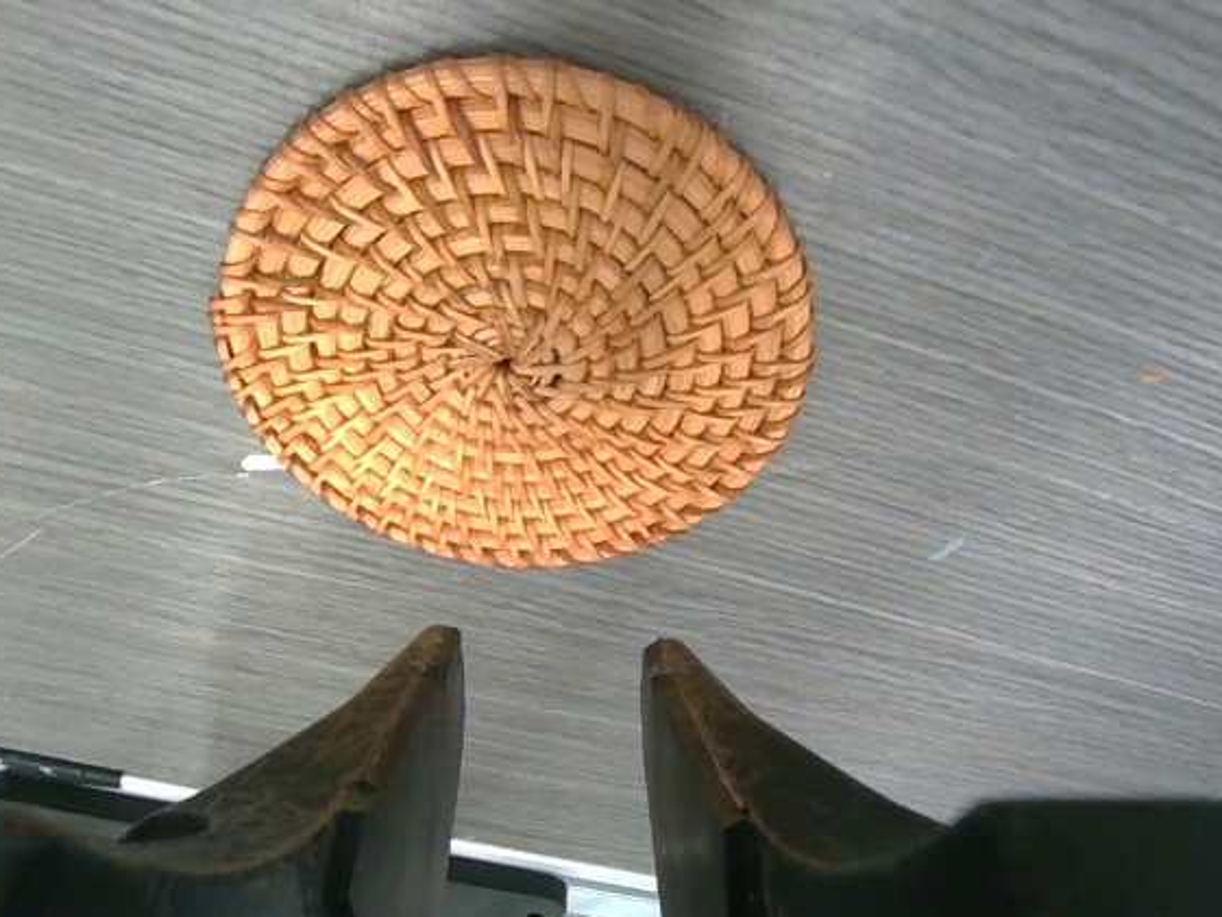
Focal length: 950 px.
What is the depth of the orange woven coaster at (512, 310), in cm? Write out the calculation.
True span: about 10.2 cm
Opposite edges: (235, 219), (797, 406)
Span in pixels = sqrt((797 - 235)^2 + (406 - 219)^2) = 592 px
Distance = focal length * true span / span in pixels = 950 * 10.2 / 592 = 16.4 cm
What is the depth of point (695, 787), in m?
0.084
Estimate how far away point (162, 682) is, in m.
0.259
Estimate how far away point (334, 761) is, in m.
0.090
